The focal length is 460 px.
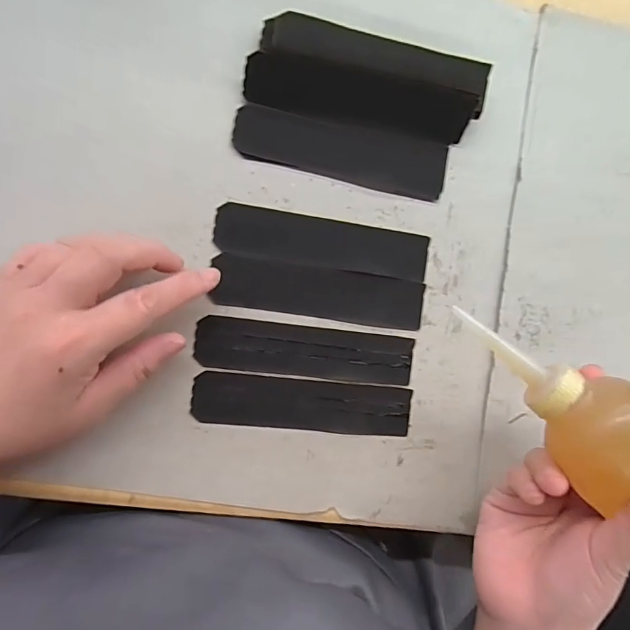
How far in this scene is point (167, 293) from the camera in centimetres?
24.5

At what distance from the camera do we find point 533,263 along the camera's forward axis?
1.066 ft

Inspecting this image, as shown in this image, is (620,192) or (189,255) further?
(620,192)

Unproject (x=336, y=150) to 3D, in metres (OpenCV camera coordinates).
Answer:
(0.014, -0.107, 0.302)

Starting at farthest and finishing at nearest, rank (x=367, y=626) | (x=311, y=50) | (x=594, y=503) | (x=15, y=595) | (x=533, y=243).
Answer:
(x=533, y=243) → (x=311, y=50) → (x=594, y=503) → (x=367, y=626) → (x=15, y=595)

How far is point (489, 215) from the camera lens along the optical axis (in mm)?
321

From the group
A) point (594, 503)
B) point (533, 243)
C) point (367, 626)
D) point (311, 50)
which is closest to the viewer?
point (367, 626)

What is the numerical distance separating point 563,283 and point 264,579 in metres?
0.27

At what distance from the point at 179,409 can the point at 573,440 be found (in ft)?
0.72

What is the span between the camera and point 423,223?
0.31 meters

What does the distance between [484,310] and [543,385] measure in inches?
3.44

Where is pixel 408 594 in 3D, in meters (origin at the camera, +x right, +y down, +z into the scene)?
(0.073, 0.220, 0.365)

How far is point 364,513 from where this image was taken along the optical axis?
11.75 inches

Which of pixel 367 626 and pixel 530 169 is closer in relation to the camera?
pixel 367 626

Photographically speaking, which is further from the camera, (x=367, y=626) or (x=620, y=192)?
(x=620, y=192)

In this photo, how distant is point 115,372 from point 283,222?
0.442 feet

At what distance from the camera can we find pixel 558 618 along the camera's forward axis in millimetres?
243

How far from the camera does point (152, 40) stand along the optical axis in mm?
290

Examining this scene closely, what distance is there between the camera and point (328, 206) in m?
0.30

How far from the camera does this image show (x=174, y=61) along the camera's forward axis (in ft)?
0.95

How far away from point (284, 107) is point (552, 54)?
0.20m

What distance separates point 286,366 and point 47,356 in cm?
13.4

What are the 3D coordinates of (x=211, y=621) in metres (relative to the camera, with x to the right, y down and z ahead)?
(-0.042, 0.125, 0.189)
